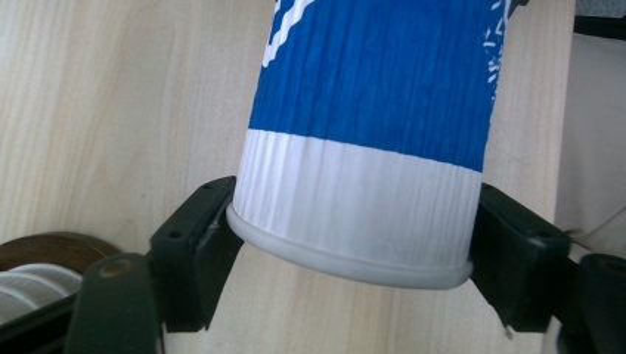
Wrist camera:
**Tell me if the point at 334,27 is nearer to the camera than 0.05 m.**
Nope

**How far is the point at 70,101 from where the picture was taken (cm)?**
18.3 cm

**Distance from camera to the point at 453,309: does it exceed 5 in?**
Yep

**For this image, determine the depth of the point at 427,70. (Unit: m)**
0.062 m

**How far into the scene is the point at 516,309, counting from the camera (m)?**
0.071 m

